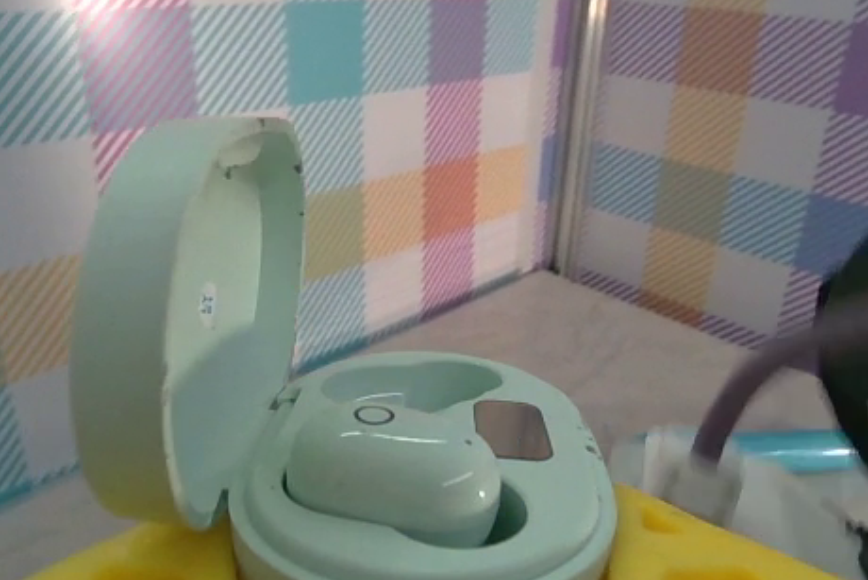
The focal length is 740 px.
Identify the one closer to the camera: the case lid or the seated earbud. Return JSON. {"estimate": "seated earbud"}
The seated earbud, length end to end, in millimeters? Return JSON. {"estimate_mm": 20}
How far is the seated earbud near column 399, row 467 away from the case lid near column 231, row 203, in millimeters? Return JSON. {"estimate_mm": 41}
